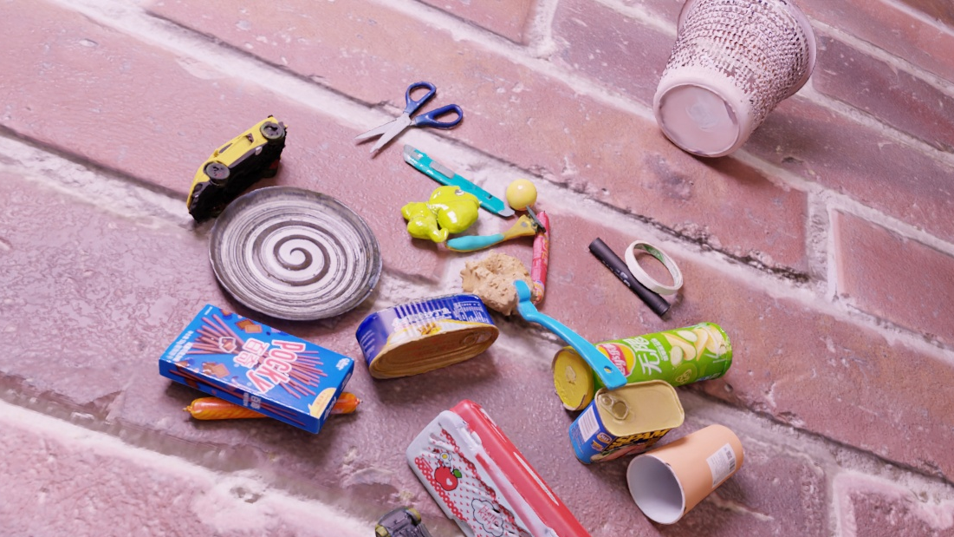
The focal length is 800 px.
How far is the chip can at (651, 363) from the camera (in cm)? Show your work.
Edge pixels: (553, 380), (731, 349)
Real size across the line of sight ~ 21.1 cm
Size in the image = sqrt((731 - 553)**2 + (380 - 349)**2) = 181 px
Depth = focal length * real size / size in the image = 800 * 21.1 / 181 = 93.3 cm
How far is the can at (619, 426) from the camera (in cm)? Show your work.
Edge pixels: (569, 435), (680, 403)
Real size across the line of sight ~ 12.6 cm
Size in the image = sqrt((680 - 569)**2 + (435 - 403)**2) = 116 px
Depth = focal length * real size / size in the image = 800 * 12.6 / 116 = 86.9 cm
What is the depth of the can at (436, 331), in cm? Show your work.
Edge pixels: (362, 352), (490, 316)
Real size across the line of sight ~ 14.1 cm
Size in the image = sqrt((490 - 362)**2 + (352 - 316)**2) = 133 px
Depth = focal length * real size / size in the image = 800 * 14.1 / 133 = 84.8 cm
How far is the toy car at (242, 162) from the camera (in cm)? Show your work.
Edge pixels: (186, 202), (287, 132)
Real size across the line of sight ~ 13.2 cm
Size in the image = sqrt((287 - 186)**2 + (202 - 132)**2) = 123 px
Depth = focal length * real size / size in the image = 800 * 13.2 / 123 = 85.9 cm
